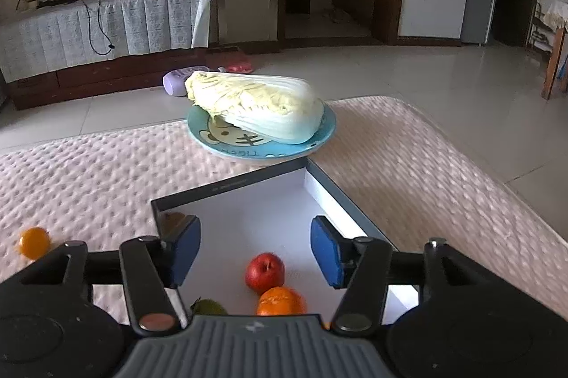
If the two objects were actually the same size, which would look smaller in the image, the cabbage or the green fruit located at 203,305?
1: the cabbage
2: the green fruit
1
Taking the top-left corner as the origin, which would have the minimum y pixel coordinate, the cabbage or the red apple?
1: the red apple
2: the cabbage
2
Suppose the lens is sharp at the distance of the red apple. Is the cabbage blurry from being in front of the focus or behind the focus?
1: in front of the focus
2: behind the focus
2
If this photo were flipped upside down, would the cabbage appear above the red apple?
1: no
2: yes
1
